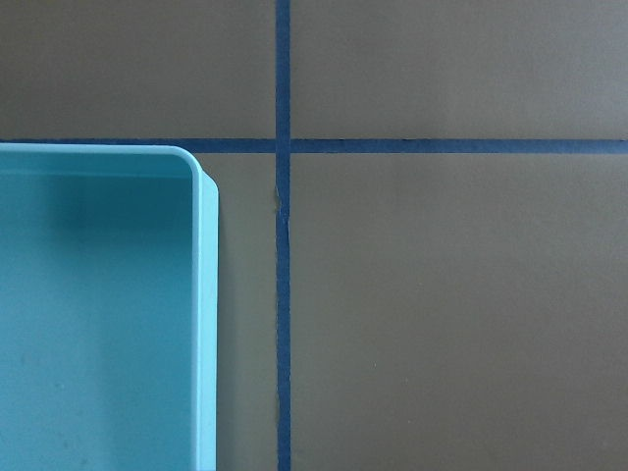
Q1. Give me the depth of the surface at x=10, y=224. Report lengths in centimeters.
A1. 31.9cm.

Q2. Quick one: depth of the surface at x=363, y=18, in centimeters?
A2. 32.2cm.

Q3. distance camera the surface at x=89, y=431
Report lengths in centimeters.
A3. 32.8cm.

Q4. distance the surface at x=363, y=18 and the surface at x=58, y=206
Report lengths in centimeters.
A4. 25.4cm.

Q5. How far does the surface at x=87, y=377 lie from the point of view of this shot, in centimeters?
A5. 32.6cm.

